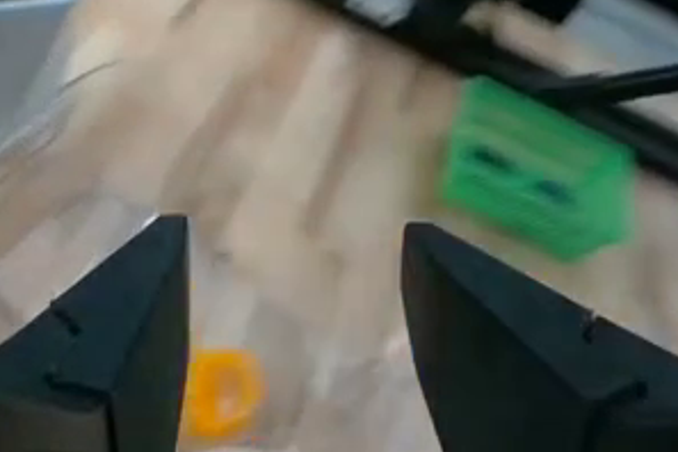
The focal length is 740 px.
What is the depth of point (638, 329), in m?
0.577
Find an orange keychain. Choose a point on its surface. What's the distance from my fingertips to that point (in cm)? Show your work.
Where the fingertips would meet: pixel (307, 252), depth ≈ 11.0 cm
Orange keychain: pixel (220, 402), depth ≈ 42.3 cm
Forward = object depth − fingertip depth = 42.3 − 11.0 = 31.3 cm
Right of the fingertips ≈ -2.1 cm
Down from the fingertips ≈ 14.1 cm
Distance = √(forward² + right² + down²) = √(31.3² + (-2.1)² + 14.1²) = 34.4 cm
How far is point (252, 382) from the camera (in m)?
0.441
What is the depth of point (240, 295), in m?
0.490
